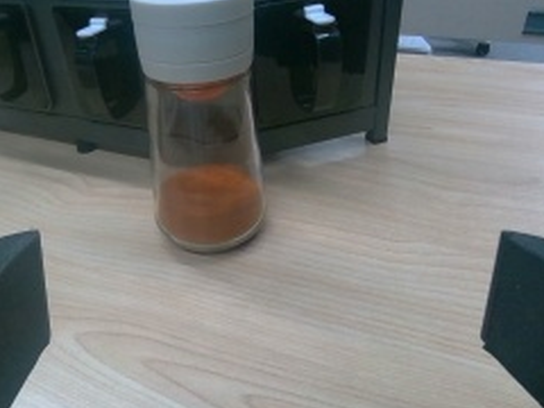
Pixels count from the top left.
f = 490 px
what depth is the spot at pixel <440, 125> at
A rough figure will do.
It's about 0.45 m away.
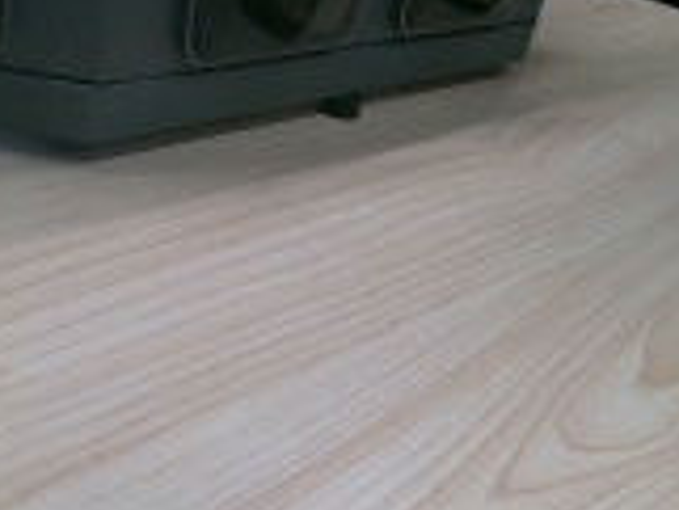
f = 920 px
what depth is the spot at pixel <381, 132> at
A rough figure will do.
It's about 0.42 m away.
